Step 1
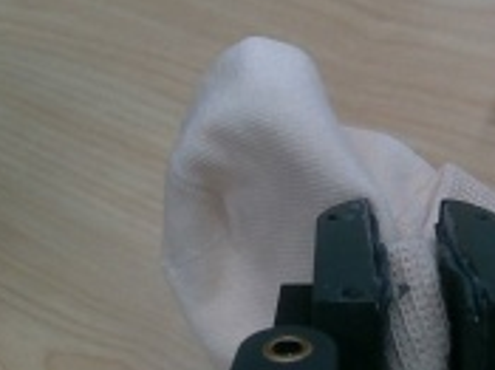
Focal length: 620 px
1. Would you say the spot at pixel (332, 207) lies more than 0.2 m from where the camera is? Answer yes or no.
No.
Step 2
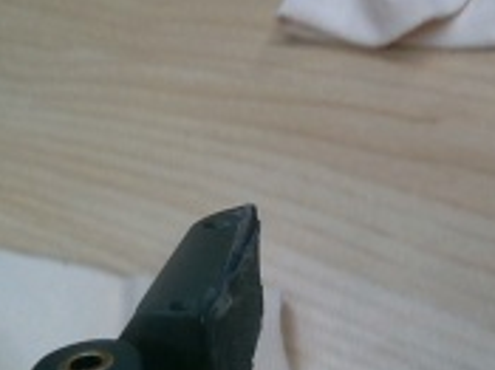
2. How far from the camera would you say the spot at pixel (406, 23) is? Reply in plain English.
I'd say 0.195 m.
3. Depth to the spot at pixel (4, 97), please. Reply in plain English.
It's about 0.258 m away.
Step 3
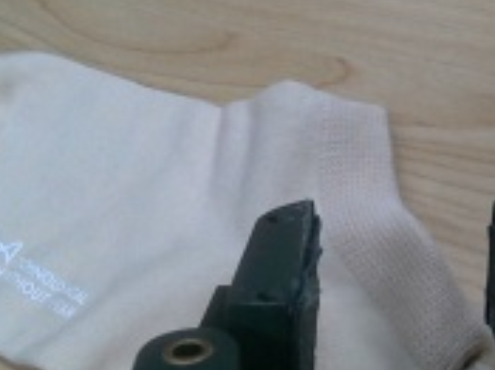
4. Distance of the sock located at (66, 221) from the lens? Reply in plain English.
That's 0.170 m.
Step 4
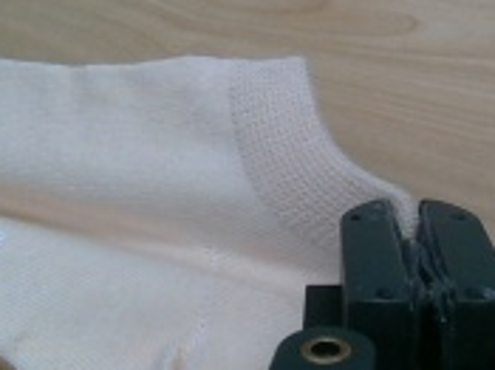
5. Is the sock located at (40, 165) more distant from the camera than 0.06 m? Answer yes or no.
Yes.
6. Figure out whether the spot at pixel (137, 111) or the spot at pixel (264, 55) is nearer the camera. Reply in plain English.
It's the spot at pixel (137, 111).
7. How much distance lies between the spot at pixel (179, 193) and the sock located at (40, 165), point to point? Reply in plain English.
Somewhere around 0.042 m.
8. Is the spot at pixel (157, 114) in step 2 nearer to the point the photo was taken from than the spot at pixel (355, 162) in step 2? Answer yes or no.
No.
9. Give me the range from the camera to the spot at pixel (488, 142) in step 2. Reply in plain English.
Close to 0.168 m.
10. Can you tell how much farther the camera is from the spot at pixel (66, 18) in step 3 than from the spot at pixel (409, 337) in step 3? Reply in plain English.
0.111 m farther.
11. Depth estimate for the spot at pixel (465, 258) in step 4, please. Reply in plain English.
0.079 m, roughly.
